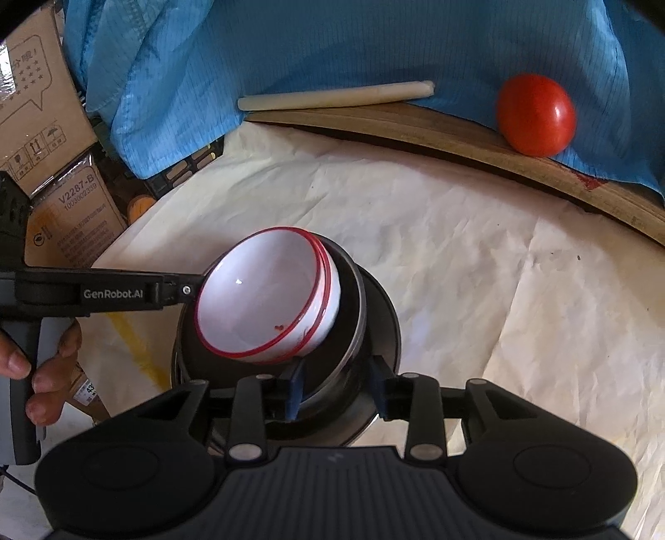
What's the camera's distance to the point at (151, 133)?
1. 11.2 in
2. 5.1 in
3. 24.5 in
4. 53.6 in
1

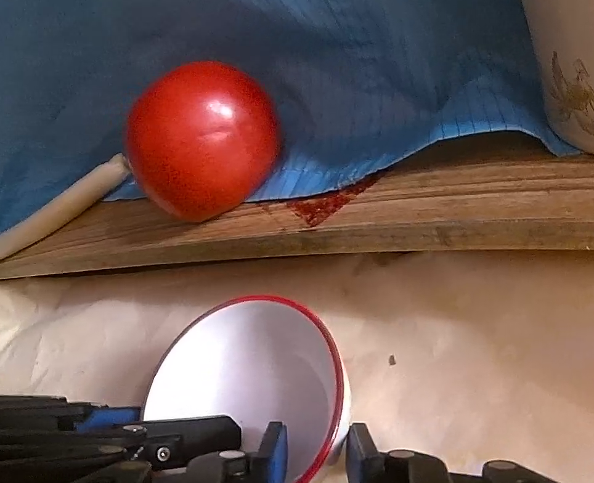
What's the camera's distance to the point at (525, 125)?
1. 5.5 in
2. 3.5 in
1

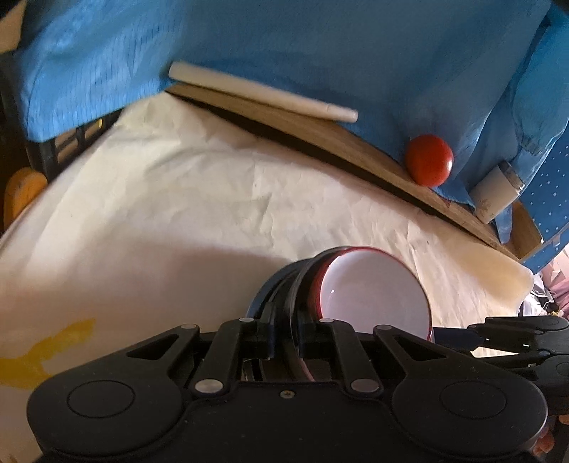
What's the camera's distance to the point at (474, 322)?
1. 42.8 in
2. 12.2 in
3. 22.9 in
2

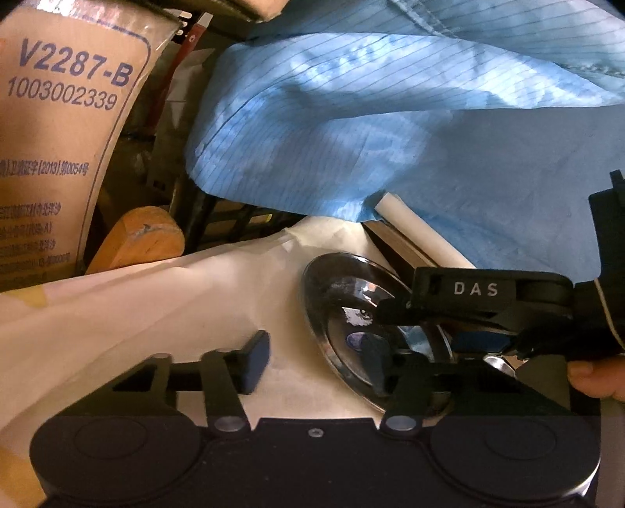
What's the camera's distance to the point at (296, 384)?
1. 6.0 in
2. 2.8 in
1

